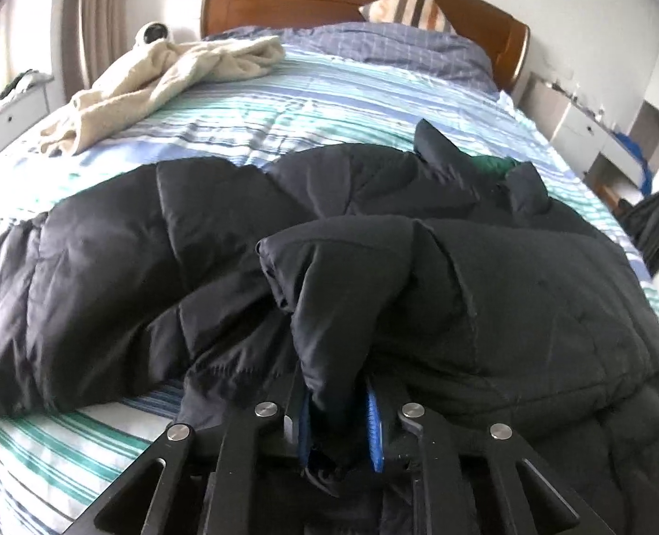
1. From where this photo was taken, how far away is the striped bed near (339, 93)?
19.6 inches.
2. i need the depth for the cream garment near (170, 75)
14.1 inches, roughly.
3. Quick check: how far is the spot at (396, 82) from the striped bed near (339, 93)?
It's about 13.9 inches.
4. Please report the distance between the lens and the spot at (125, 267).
Roughly 4.7 inches from the viewpoint.
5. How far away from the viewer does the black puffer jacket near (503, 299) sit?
The depth is 5.2 inches.
